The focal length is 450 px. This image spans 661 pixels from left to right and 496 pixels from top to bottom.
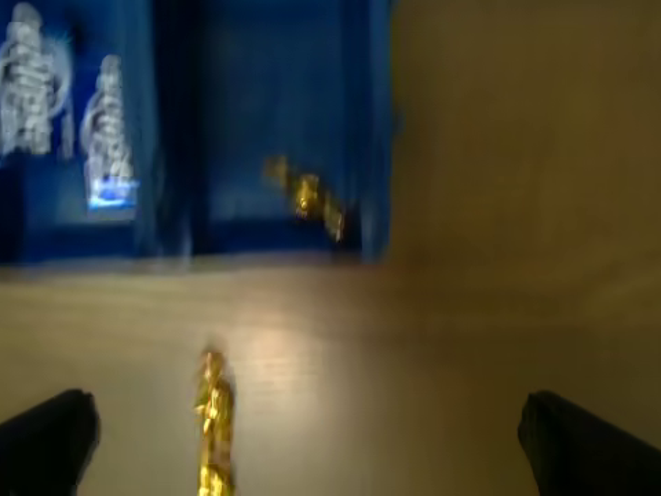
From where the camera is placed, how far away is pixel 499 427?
0.948 ft

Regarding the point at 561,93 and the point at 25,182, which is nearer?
the point at 25,182

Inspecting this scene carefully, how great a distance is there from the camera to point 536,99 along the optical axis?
0.891 feet

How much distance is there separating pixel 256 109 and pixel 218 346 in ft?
0.456

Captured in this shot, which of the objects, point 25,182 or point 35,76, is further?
point 25,182

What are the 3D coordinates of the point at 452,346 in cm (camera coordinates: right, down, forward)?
(7.5, 6.1, 28.1)

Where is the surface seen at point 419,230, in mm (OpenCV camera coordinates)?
(53, -10, 272)

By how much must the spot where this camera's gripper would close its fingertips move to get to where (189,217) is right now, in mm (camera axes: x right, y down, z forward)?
(-65, -46, 116)

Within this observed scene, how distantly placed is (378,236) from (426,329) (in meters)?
0.089

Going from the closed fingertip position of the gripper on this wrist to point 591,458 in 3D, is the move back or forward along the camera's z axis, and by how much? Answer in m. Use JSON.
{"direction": "back", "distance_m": 0.019}

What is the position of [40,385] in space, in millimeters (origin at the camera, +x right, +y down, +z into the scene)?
(-171, 81, 258)

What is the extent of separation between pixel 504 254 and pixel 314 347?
0.423ft

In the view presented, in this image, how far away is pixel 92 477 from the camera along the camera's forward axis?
0.265 meters

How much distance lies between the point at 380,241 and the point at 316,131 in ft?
0.254

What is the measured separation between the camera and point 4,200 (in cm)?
22.3

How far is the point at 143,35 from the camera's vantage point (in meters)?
0.166

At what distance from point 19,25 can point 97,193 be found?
8.5cm

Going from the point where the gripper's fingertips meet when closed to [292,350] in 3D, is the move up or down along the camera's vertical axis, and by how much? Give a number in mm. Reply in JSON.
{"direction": "down", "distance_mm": 30}

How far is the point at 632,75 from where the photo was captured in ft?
0.906

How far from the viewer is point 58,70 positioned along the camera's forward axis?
0.217m

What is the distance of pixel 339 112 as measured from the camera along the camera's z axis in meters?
0.252

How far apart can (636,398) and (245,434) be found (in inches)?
9.93

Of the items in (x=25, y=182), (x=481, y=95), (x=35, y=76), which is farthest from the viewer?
(x=481, y=95)

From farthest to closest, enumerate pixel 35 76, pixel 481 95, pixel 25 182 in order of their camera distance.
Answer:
pixel 481 95 → pixel 25 182 → pixel 35 76

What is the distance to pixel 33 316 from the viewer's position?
9.98 inches

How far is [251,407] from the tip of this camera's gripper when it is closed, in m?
0.190

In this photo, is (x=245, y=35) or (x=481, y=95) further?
(x=481, y=95)
